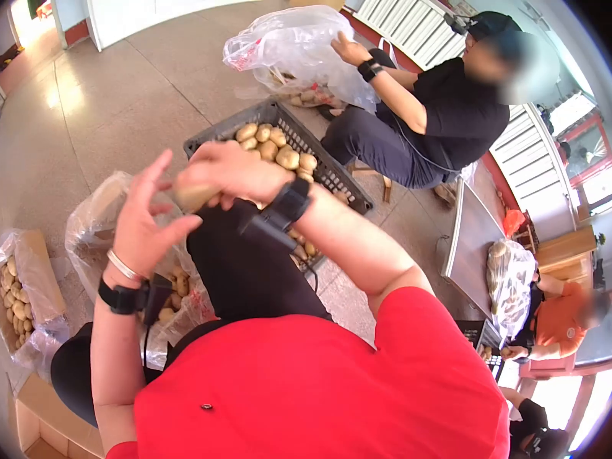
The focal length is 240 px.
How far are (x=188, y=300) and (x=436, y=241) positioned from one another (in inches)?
46.26

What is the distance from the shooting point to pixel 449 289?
1.033 m

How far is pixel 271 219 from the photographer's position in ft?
0.886

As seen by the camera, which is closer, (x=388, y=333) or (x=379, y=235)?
(x=388, y=333)

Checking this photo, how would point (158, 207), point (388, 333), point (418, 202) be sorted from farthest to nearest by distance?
point (418, 202) > point (158, 207) > point (388, 333)

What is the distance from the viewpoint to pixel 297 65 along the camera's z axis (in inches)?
23.59

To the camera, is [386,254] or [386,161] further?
[386,161]

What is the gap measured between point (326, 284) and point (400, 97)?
67.9 cm

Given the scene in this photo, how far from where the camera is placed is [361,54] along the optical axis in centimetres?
47.9

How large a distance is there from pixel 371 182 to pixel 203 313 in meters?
0.889

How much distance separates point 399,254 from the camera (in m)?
0.298

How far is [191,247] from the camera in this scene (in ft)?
1.239

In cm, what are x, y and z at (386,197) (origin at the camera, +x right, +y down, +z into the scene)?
(37.8, -14.9, 105.1)

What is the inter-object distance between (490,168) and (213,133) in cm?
210.3

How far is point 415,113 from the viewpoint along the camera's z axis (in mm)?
513

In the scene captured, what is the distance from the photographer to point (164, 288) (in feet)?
0.821

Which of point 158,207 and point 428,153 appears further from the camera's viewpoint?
point 428,153

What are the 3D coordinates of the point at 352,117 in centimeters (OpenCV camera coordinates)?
(12.2, -28.0, 53.9)

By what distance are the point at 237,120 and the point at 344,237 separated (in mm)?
540

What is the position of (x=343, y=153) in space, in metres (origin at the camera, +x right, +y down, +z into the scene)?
(0.108, -0.214, 0.638)

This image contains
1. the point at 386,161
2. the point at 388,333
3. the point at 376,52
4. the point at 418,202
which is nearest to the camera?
the point at 388,333

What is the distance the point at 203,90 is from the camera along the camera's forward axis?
0.904 metres

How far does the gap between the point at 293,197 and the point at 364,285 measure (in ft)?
0.506
